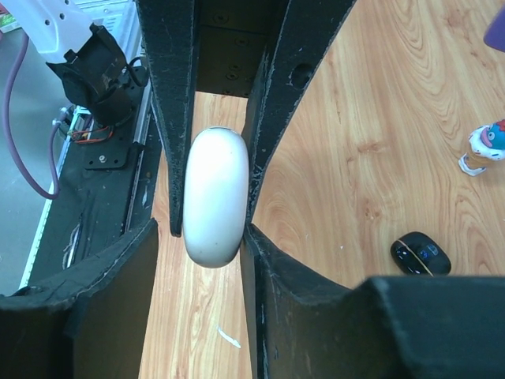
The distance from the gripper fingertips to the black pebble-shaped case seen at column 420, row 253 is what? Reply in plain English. 29.8 cm in a straight line.
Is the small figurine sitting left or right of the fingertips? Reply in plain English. Right.
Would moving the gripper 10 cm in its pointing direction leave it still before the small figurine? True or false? true
